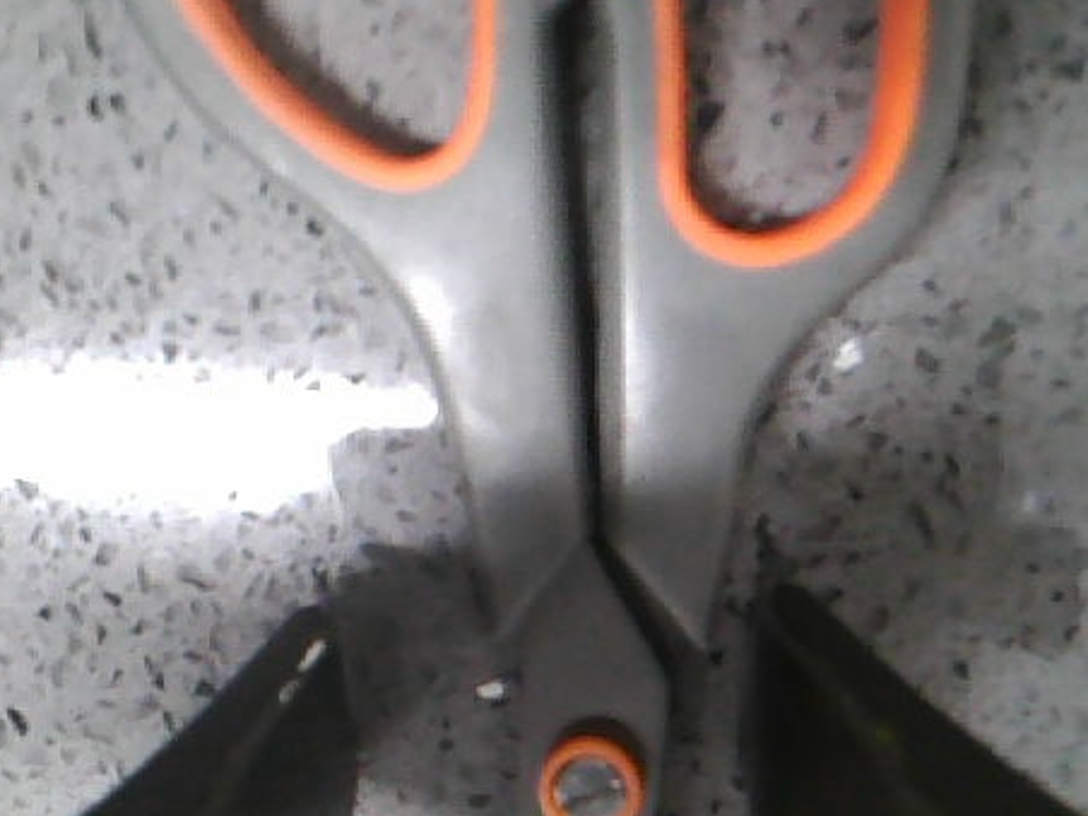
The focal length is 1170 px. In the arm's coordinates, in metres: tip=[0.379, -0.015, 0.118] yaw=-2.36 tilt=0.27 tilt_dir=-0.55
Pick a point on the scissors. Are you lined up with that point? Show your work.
Scissors: at (600, 448)
Going straight down, the gripper lands at: (565, 684)
Gap right in the picture ≈ 0.004 m
Gap up in the picture ≈ 0.024 m
Picture right, in the arm's axes = (cos(yaw), sin(yaw)) = (cos(-2.36), sin(-2.36)) = (-0.710, -0.704)
Picture up, in the arm's axes = (-sin(yaw), cos(yaw)) = (0.704, -0.710)
Move = gap right × picture right + gap up × picture up = 0.004 × (-0.710, -0.704) + 0.024 × (0.704, -0.710) = (0.014, -0.020) m
Goal = tip + move = (0.379, -0.015) + (0.014, -0.020) = (0.393, -0.035) m
Distance to move = √(0.014² + (-0.020)²) = 0.024 m
Lined up (within 0.02 m)? 0.024 ≥ 0.02, so no
